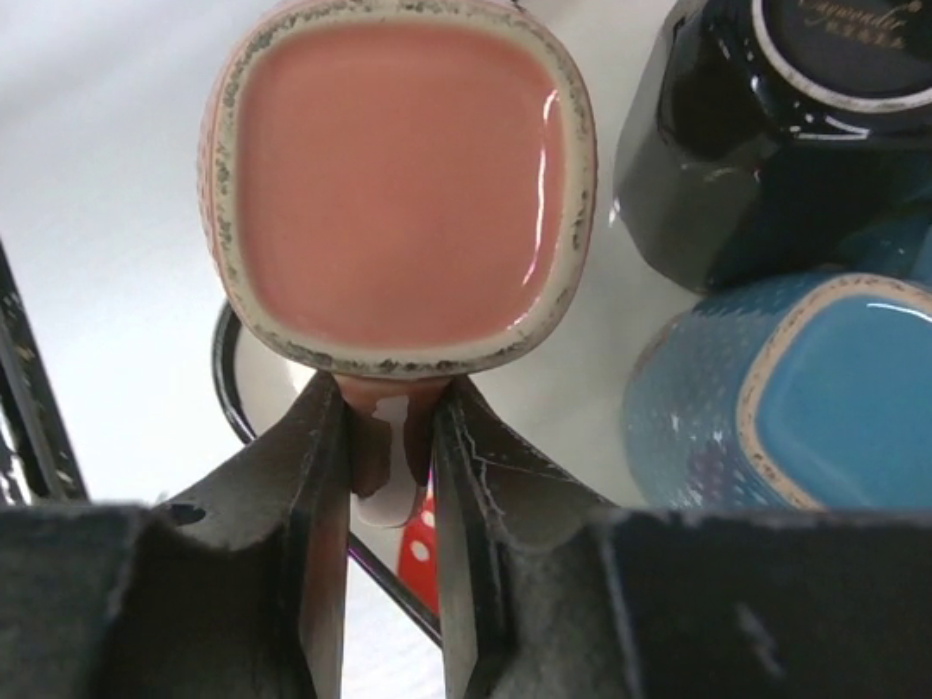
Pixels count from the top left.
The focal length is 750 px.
Q: Looking at this photo, what's the depth of the pink mug at (397, 182) in mm?
A: 97 mm
Q: open gripper how much for the pink mug at (397, 182) in mm?
A: 54 mm
Q: In the actual world, the black mug at (812, 69) is how far from the pink mug at (397, 182) in mm?
A: 102 mm
Q: How much distance separates the camera from the black mug at (812, 69) in mm?
A: 148 mm
